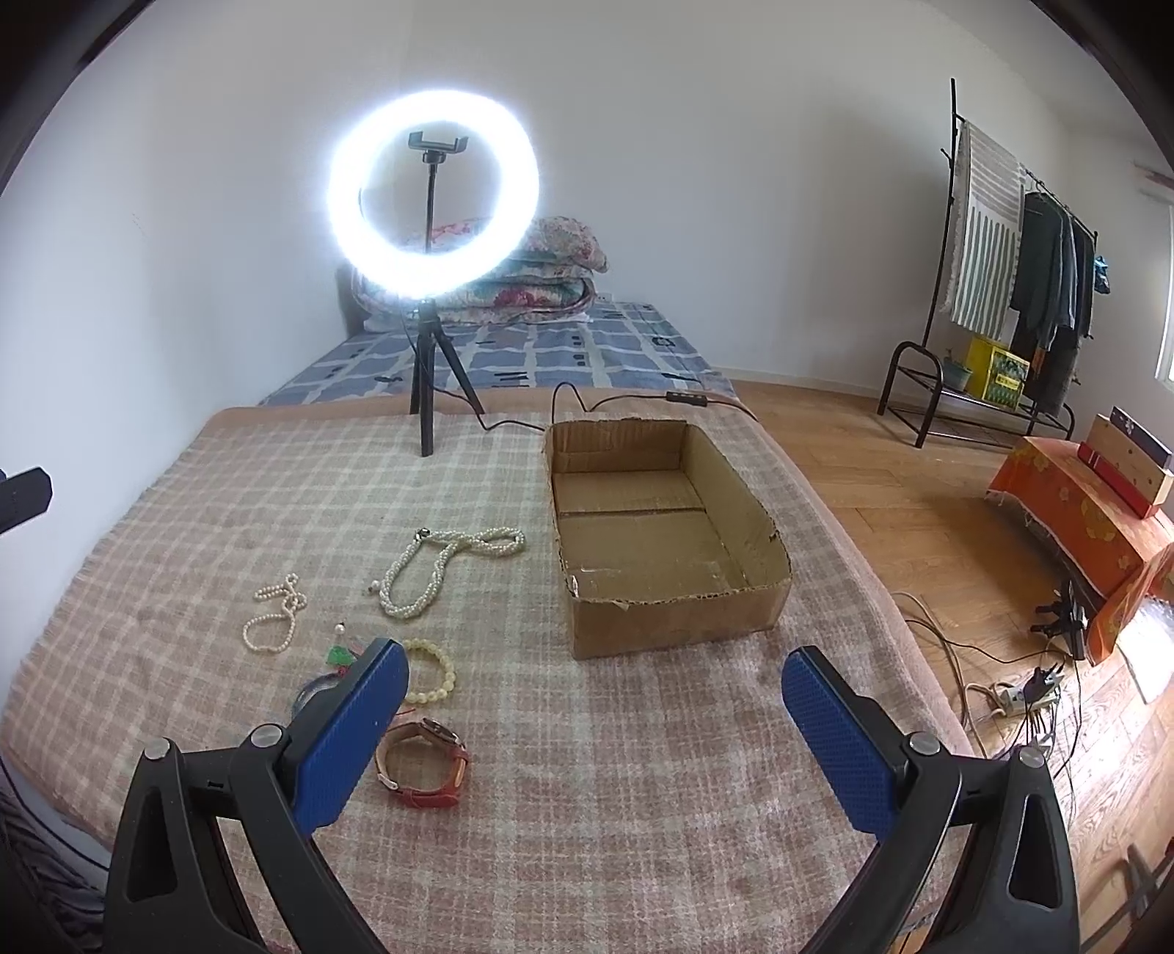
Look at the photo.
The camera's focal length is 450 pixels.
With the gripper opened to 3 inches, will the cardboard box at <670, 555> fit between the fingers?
No
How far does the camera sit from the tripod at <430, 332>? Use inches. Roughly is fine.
21
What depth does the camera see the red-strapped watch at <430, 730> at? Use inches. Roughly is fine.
10
